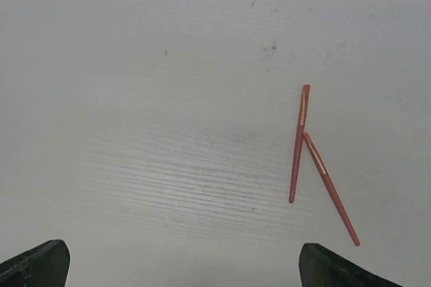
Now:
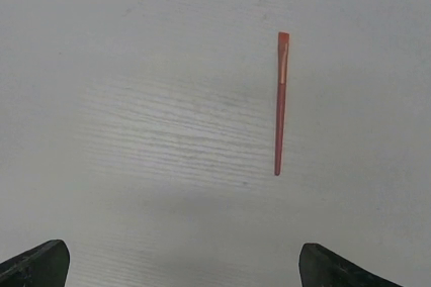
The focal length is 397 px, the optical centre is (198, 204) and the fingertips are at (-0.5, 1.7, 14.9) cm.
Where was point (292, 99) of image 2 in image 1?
[305, 138]
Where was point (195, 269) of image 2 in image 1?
[209, 284]
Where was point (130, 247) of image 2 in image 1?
[150, 264]
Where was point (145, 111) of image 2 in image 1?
[166, 146]
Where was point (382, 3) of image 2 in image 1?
[367, 60]
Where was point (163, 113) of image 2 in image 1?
[182, 148]
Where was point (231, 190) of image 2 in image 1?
[240, 215]
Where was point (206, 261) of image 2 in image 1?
[219, 277]
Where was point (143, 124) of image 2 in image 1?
[164, 157]
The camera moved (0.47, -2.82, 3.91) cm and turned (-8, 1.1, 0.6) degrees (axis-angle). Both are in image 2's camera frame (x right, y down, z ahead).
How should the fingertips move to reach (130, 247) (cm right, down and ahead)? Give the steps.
Match in image 1: (150, 264)
Lens distortion: small
Corrected for the turn = (150, 264) rotated by (8, -1.1, -0.6) degrees = (143, 209)
Disparity in y = 209 - 247 = -38 px
Pixels from centre = 209 - 204 = 5 px
Depth = (focal length × move down - pixels from centre × move ahead) / disparity = (397 × (-2.82) - 5 × 3.91) / (-38) = (-1119.54 - 19.55) / (-38) = -1139.09 / (-38) = 30.0 cm
Right of the camera = (x - centre x) × depth / focal length = (130 - 198) × 30.0 / 397 = -5.1 cm
Down from the camera = (y - centre y) × depth / focal length = (247 - 204) × 30.0 / 397 = 3.2 cm
Offset = (right, down, depth) - fingertips = (-5.1, 3.2, 30.0) - (-0.5, 1.7, 14.9) = (-4.6, 1.5, 15.1) cm
Between the fingers? no
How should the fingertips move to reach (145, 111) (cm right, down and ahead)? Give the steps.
Match in image 1: (166, 146)
Lens distortion: small
Corrected for the turn = (166, 146) rotated by (8, -1.1, -0.6) degrees = (156, 88)
Disparity in y = 88 - 111 = -23 px
Pixels from centre = 88 - 204 = -116 px
Depth = (focal length × move down - pixels from centre × move ahead) / disparity = (397 × (-2.82) - (-116) × 3.91) / (-23) = (-1119.54 - (-453.56)) / (-23) = -665.98 / (-23) = 29.0 cm
Right of the camera = (x - centre x) × depth / focal length = (145 - 198) × 29.0 / 397 = -3.9 cm
Down from the camera = (y - centre y) × depth / focal length = (111 - 204) × 29.0 / 397 = -6.8 cm
Offset = (right, down, depth) - fingertips = (-3.9, -6.8, 29.0) - (-0.5, 1.7, 14.9) = (-3.4, -8.5, 14.1) cm
Between the fingers? no
